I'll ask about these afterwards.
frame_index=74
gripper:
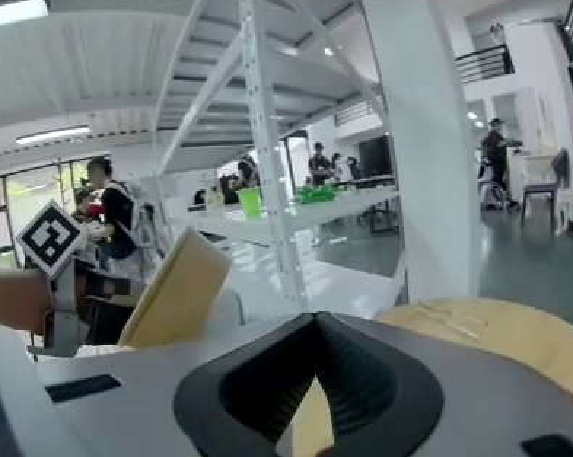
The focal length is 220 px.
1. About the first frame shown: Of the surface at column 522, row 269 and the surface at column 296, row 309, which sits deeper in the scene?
Farther: the surface at column 522, row 269
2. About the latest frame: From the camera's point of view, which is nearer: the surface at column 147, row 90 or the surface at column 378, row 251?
The surface at column 378, row 251.
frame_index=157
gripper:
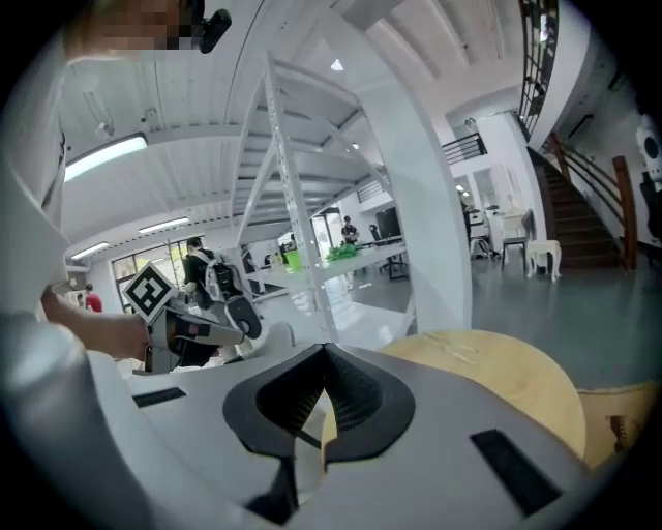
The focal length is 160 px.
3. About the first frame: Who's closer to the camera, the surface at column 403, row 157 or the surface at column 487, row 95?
The surface at column 403, row 157 is nearer.
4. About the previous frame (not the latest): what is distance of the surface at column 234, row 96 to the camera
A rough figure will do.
68 centimeters.
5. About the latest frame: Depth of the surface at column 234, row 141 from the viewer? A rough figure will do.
Approximately 161 centimeters.
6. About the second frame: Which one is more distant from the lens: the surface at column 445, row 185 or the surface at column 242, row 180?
Farther: the surface at column 242, row 180
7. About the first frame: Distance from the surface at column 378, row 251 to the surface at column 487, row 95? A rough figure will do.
Around 434 centimeters.
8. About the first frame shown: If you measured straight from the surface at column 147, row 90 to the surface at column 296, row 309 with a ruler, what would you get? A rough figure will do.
roughly 357 centimeters
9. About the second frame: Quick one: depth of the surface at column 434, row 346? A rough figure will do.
40 centimeters from the camera.
